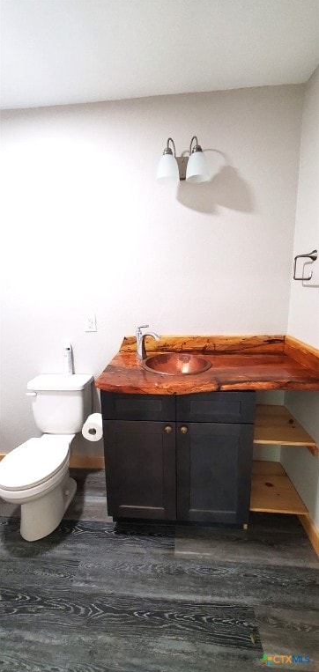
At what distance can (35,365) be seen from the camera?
182 centimetres

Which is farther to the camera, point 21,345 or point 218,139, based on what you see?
point 21,345

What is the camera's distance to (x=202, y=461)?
1279 mm

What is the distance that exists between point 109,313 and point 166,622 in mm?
1480

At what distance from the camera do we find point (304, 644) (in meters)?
0.95

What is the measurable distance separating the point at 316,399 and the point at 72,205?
176cm

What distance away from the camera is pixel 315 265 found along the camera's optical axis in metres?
1.30

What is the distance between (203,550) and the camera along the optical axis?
1299 millimetres

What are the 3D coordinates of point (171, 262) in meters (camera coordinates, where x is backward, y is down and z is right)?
(-1.60, -0.46, 0.07)

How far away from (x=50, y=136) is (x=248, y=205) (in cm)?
124

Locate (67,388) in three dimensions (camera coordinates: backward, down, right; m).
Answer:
(-1.60, 0.32, -0.57)

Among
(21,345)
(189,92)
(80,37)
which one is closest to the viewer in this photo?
(80,37)

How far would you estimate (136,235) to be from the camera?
1593 millimetres

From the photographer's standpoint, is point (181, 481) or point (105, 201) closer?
point (181, 481)

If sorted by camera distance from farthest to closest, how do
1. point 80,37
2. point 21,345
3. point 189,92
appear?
point 21,345 → point 189,92 → point 80,37

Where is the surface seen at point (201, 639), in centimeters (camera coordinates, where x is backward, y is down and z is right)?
(-97, 113, 16)

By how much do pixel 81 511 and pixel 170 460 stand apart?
722 millimetres

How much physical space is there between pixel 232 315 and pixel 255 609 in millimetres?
1369

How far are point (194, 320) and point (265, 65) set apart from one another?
1319 mm

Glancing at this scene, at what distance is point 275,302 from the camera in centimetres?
159

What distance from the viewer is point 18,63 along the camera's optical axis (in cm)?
123

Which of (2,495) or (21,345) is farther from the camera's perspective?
(21,345)

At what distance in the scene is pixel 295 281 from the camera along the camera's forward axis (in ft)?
4.96
